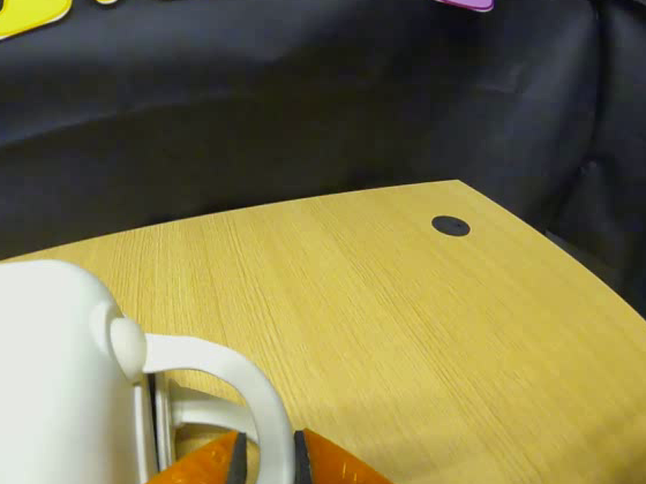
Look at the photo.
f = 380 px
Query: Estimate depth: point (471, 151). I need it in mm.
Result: It's about 591 mm away.
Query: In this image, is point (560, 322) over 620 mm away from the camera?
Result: No
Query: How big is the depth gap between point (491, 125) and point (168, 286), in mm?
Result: Something like 210 mm.
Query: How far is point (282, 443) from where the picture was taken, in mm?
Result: Estimated at 124 mm.
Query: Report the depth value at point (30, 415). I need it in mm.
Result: Roughly 97 mm from the viewpoint.
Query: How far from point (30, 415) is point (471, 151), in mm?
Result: Close to 677 mm.
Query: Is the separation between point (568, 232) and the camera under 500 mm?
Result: No
